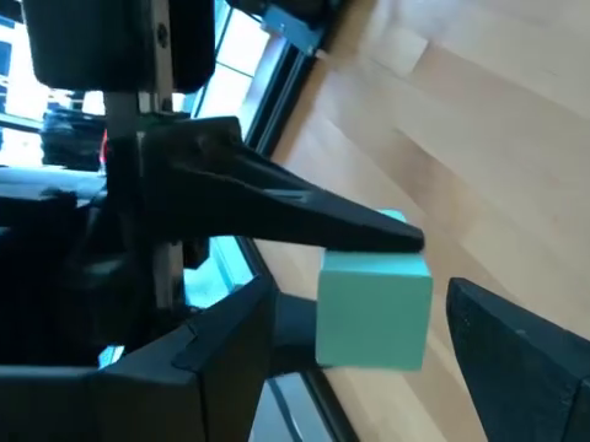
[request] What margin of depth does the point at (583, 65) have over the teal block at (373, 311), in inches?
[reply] 7.3 inches
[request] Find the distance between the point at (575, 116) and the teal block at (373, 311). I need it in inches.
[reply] 11.3 inches
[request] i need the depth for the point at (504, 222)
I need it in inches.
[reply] 12.8 inches
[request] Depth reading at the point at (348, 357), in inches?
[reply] 4.2 inches
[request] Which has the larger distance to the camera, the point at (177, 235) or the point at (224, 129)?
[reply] the point at (224, 129)
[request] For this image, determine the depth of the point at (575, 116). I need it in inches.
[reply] 11.3 inches
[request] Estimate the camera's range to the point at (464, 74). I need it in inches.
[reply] 15.0 inches
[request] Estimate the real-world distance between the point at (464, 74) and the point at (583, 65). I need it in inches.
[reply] 4.4 inches
